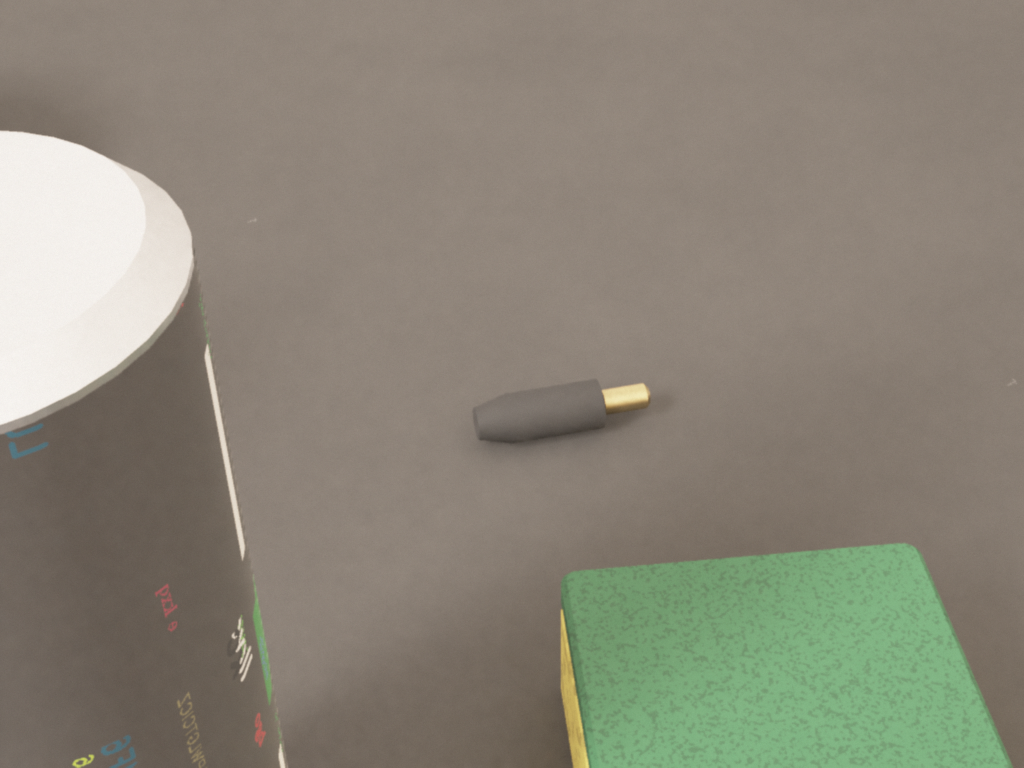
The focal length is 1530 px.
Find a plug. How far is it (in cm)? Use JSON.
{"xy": [554, 410], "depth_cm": 32.3}
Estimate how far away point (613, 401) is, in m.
0.328
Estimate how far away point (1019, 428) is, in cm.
33.0
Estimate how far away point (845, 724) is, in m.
0.233
